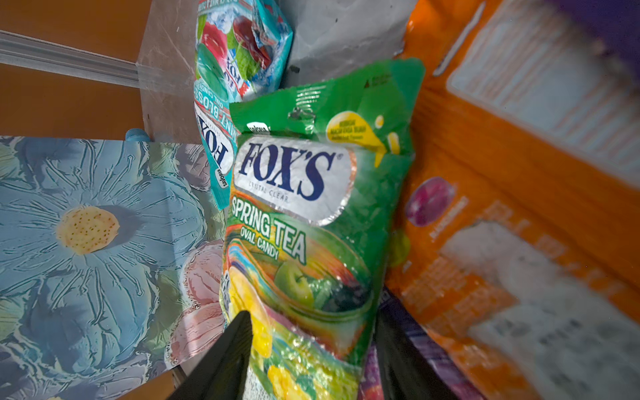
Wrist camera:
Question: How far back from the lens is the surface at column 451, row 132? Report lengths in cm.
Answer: About 6.8 cm.

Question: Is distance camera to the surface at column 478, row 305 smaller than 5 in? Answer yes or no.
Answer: yes

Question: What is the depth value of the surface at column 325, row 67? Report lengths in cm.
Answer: Looks like 14.1 cm.

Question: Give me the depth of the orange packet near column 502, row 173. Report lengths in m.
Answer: That's 0.059 m.

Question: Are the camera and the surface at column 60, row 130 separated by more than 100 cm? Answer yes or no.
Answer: no

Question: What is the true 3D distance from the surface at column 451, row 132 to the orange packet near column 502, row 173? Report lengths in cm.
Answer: It comes to 1.7 cm.

